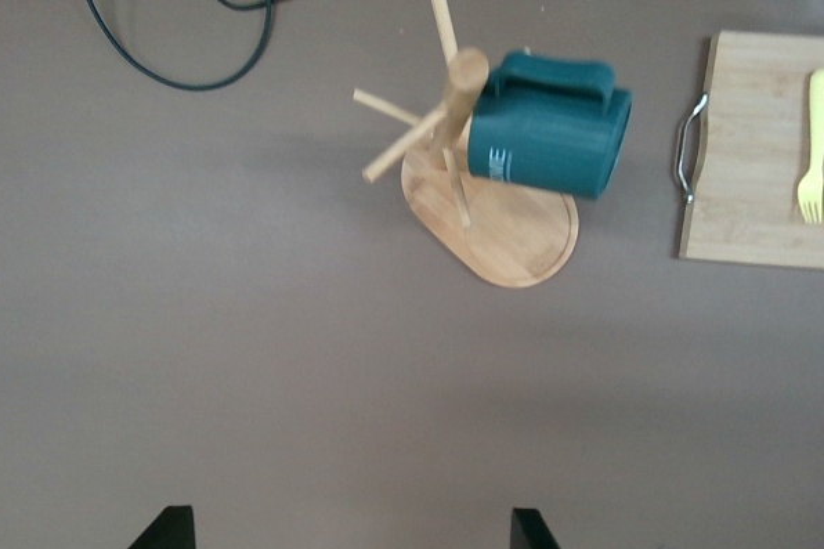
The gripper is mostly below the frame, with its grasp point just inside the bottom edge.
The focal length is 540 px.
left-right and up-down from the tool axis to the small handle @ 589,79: right 138 millimetres; up 208 millimetres
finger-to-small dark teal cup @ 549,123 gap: 310 millimetres
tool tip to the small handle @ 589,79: 313 millimetres
